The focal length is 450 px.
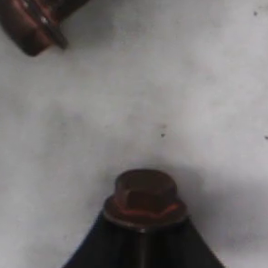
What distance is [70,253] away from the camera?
0.401 feet

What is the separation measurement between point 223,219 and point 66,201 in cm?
4.2

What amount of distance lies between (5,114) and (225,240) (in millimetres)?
67

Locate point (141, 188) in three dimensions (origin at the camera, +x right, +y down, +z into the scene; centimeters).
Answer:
(0.2, 1.3, 10.7)

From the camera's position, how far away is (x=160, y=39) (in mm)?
111

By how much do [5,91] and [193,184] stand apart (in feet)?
0.177

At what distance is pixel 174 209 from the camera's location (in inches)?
4.25

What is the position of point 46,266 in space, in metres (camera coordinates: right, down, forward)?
(-0.024, 0.036, 0.123)

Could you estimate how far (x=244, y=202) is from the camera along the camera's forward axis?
0.120 meters

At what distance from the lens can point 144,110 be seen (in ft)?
0.376

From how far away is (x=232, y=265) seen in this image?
12.3 cm

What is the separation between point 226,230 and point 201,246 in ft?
0.092

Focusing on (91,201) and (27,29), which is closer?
(27,29)

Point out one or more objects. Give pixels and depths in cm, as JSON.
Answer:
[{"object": "rusty bolt", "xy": [144, 199], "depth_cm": 10.6}]

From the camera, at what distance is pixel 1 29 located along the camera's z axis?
0.110m

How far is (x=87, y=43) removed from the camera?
11.1cm
